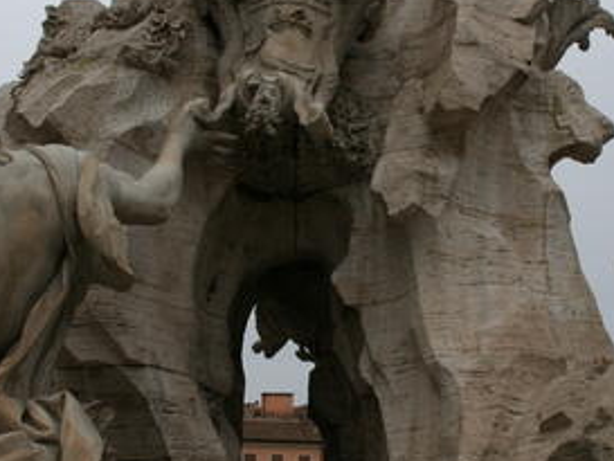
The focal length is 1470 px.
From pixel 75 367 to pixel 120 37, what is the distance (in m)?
1.88

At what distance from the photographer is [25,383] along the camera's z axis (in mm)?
6428

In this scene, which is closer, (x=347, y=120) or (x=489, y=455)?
(x=489, y=455)

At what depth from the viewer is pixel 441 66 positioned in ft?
25.5

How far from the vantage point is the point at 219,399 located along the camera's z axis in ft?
28.0

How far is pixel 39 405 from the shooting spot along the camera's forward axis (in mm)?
6359

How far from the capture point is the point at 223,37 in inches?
325

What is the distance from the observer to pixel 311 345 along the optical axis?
10046 mm

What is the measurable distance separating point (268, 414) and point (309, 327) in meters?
31.6

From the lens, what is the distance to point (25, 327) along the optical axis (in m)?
6.43

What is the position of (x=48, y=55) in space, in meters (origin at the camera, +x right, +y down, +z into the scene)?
(-1.47, -1.00, 8.41)

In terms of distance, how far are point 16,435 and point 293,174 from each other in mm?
2706

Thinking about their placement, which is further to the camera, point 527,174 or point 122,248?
point 527,174

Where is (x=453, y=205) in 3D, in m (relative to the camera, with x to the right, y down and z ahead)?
(0.77, -0.13, 7.73)

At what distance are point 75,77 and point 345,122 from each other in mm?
1501

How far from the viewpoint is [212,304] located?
858cm

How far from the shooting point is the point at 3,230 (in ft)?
20.9

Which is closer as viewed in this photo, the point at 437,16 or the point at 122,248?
the point at 122,248

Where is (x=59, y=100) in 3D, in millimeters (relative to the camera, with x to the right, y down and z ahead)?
(-1323, -698, 7910)

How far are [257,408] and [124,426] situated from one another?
31459 millimetres

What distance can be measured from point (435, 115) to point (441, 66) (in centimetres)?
30
